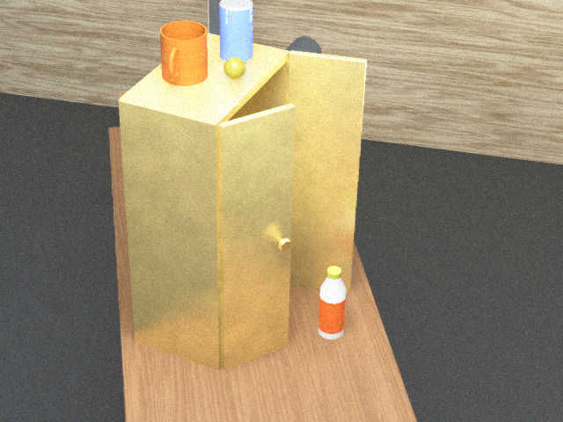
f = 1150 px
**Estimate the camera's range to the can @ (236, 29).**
about 2.25 m

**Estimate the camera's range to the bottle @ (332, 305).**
about 2.47 m

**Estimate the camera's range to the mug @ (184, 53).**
about 2.18 m

